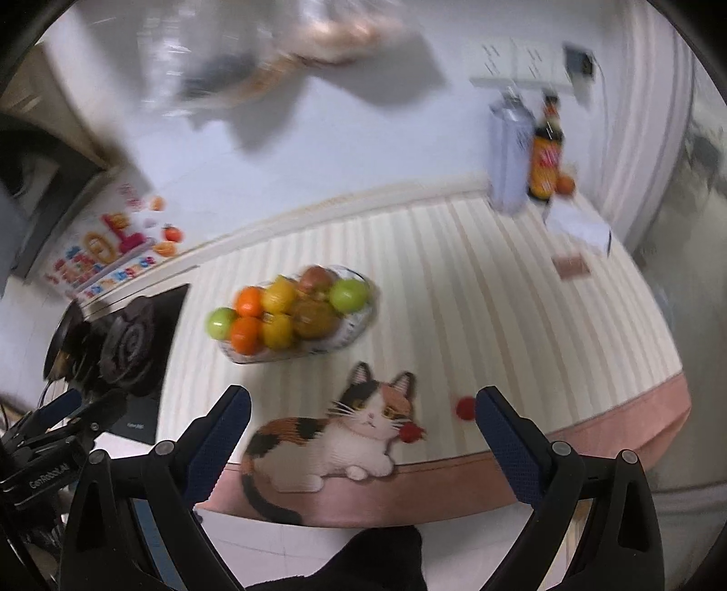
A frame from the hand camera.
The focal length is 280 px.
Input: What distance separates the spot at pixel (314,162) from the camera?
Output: Its depth is about 48.4 cm.
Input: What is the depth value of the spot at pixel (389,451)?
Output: 33.1 cm or so.
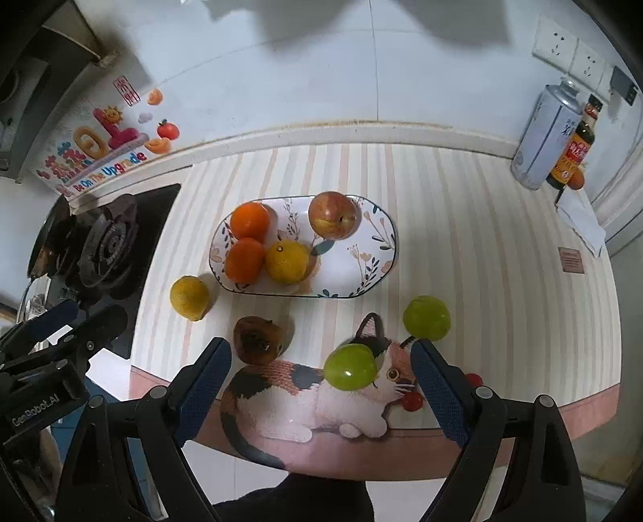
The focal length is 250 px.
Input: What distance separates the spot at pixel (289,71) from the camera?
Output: Its depth is about 30.9 cm.
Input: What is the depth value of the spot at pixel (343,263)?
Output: 34.9 cm or so.
